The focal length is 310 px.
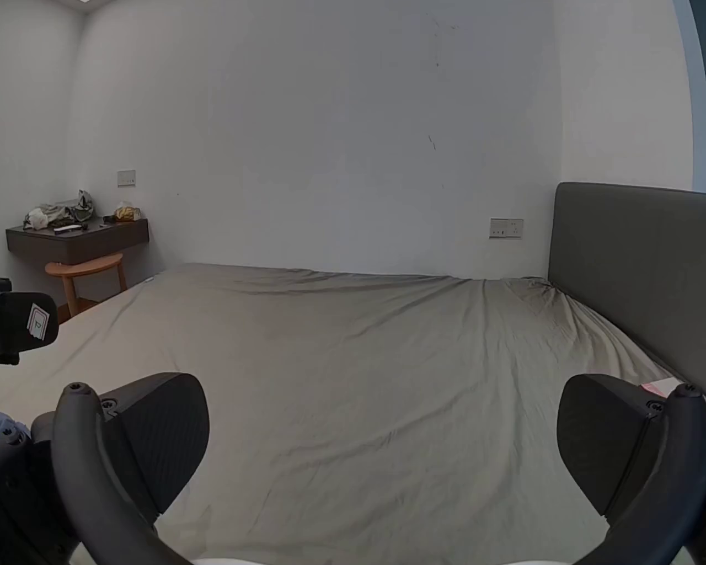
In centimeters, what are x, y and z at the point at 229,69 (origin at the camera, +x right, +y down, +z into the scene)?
(-68.6, -107.1, 130.3)

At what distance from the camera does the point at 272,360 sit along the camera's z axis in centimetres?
83.1

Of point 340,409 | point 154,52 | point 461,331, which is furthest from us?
point 154,52

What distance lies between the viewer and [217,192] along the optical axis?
59.44 inches

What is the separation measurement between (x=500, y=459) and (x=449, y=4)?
177.8 centimetres

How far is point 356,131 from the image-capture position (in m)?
1.328

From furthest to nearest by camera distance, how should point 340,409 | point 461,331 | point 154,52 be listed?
point 154,52 > point 461,331 > point 340,409

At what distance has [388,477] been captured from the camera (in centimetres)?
47.8

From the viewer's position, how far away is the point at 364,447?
1.801 ft

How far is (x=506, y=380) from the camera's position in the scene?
0.707 m

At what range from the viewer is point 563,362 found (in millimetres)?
732

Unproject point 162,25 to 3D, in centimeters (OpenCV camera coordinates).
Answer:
(-124.9, -148.6, 124.4)

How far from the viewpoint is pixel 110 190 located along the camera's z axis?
5.265 feet

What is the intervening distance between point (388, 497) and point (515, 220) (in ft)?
4.385

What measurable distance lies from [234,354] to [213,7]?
1.813 metres

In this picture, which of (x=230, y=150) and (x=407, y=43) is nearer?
(x=407, y=43)

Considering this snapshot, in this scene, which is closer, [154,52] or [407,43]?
[407,43]

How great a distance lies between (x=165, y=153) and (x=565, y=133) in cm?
214.0

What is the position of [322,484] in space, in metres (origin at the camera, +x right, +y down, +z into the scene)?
(-0.057, 0.343, 0.467)

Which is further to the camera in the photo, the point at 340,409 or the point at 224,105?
the point at 224,105

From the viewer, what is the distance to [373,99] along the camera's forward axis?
4.165ft

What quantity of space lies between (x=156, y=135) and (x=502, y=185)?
1.907m

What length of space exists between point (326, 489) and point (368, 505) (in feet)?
0.245
